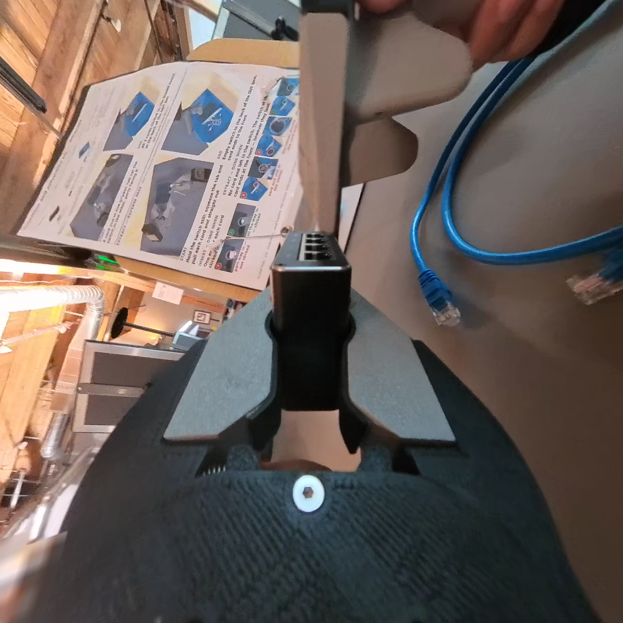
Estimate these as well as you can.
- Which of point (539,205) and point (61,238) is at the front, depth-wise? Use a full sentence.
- Looking at point (539,205) and point (61,238), the camera sits closer to point (539,205).
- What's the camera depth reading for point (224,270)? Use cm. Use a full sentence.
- Measured from the camera, point (224,270) is 28.6 centimetres away.
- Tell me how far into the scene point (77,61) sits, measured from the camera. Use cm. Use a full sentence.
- In this image, the depth of point (77,61) is roughly 305.5 centimetres.
